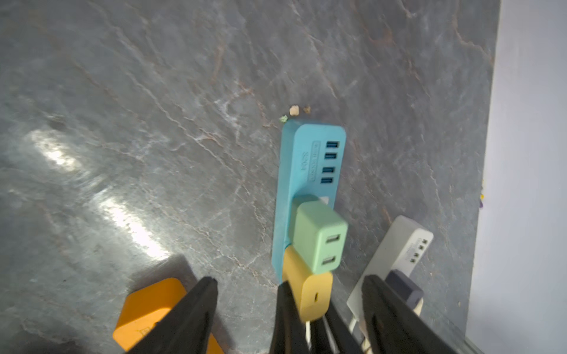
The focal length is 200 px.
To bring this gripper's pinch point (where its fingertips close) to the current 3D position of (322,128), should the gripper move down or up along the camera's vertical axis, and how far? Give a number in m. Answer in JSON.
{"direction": "up", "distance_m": 0.082}

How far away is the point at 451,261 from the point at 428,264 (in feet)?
0.239

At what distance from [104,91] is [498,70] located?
43.0cm

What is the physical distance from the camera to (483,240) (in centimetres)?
40.3

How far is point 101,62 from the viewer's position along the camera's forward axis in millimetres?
130

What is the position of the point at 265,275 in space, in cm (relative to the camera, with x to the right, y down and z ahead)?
(-2.3, 11.3, 23.9)

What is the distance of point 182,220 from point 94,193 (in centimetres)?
6.5

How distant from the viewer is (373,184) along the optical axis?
25.1 cm

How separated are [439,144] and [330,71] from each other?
0.193 meters

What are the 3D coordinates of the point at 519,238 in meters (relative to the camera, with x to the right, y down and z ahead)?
(0.412, 0.105, 0.348)

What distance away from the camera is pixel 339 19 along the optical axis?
0.171 metres

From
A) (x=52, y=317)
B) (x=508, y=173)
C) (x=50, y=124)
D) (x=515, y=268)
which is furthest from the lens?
(x=515, y=268)

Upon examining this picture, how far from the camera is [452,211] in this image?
0.337 m

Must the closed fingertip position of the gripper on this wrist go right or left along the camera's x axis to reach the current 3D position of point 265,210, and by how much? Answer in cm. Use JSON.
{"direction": "left", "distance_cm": 2.1}

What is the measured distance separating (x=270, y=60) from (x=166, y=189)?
134 millimetres

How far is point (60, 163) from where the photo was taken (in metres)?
0.139

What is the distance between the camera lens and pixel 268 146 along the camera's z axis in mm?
187

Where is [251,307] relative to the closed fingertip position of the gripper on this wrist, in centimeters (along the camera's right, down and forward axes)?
(-4.3, 10.7, 15.5)

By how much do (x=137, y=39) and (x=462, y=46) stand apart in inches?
12.59

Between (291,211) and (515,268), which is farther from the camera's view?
(515,268)

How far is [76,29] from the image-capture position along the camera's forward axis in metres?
0.121

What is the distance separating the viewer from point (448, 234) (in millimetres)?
359

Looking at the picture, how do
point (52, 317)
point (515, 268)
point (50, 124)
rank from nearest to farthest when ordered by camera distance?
point (50, 124), point (52, 317), point (515, 268)

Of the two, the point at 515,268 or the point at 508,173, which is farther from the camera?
the point at 515,268

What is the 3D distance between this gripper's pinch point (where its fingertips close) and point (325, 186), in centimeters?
8.5

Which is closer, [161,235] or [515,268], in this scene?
[161,235]

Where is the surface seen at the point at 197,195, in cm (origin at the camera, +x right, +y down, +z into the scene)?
(-7.9, 1.8, 17.9)
